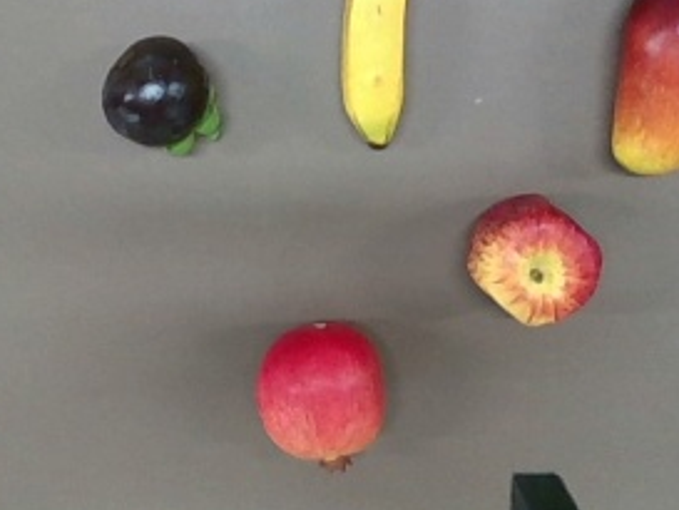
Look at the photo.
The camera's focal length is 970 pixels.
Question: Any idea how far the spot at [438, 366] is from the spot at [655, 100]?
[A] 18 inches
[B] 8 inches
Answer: [B] 8 inches

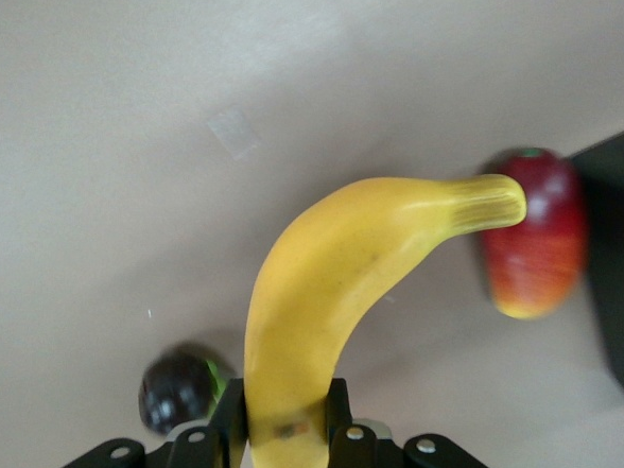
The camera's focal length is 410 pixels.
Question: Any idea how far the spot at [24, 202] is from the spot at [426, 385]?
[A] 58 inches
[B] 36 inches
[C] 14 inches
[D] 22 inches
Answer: [C] 14 inches

